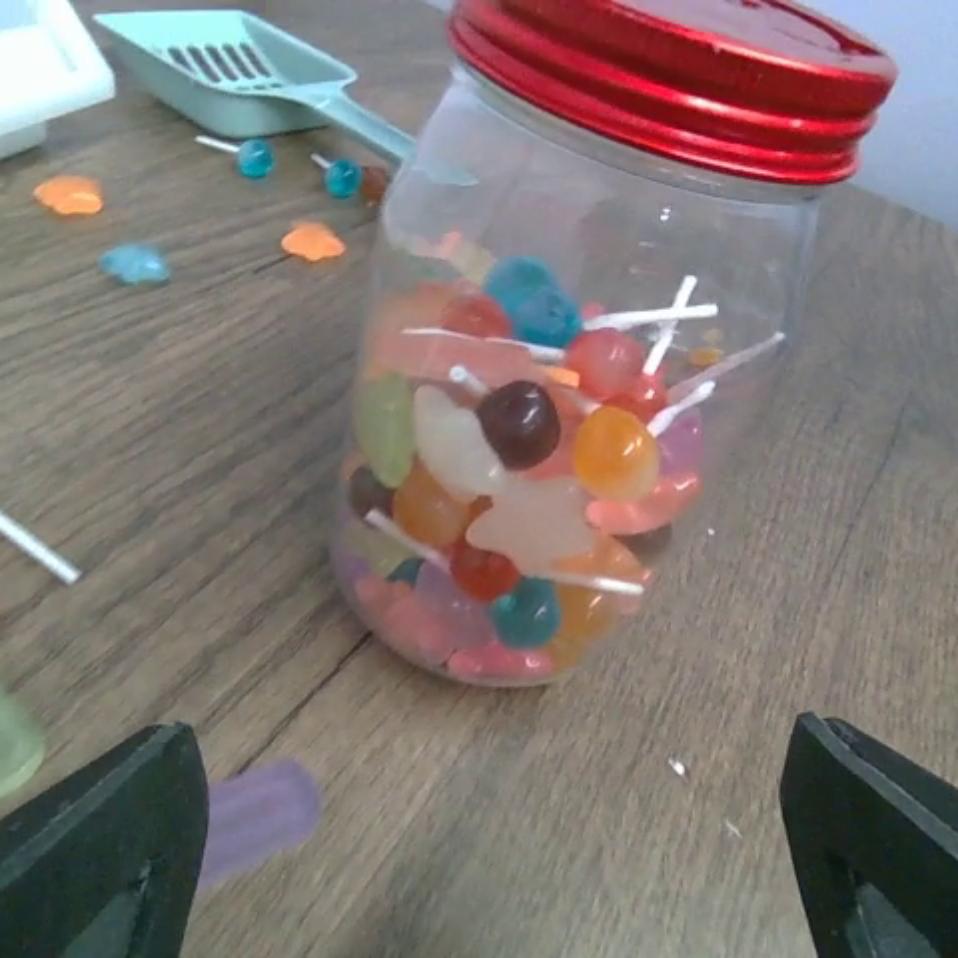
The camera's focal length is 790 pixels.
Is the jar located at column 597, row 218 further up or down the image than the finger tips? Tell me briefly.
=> The jar located at column 597, row 218 is further up in the image.
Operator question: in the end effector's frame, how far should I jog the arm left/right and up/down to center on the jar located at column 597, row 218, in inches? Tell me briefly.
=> The gripper should go 0.6in to the right and 2.3in up.
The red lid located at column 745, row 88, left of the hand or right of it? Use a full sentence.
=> Relative to the end effector, the red lid located at column 745, row 88 falls on the right.
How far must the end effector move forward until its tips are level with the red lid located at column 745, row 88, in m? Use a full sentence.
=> In the pointing direction, the distance still to close between the jaws and the red lid located at column 745, row 88 is 0.039m.
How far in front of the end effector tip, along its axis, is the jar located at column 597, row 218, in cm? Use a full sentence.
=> Measured along the approach axis, the fingertips are short of the jar located at column 597, row 218 by 4.6cm.
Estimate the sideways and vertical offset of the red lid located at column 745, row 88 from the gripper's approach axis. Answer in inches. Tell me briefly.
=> Move the gripper 1.3in to the right and 3.0in up.
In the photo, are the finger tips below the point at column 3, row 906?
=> No.
